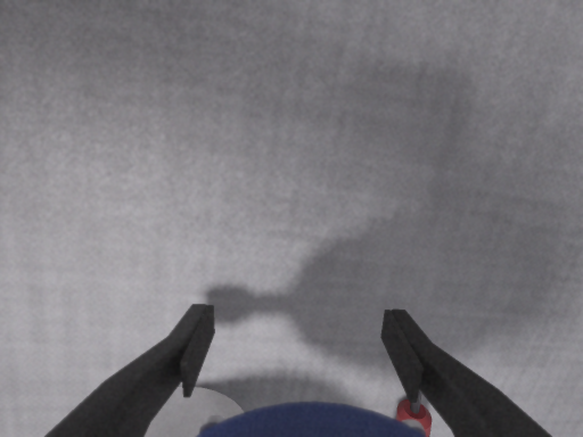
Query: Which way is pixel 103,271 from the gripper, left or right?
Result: left
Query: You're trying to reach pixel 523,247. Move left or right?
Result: right
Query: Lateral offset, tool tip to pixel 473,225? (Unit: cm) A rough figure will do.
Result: 8 right
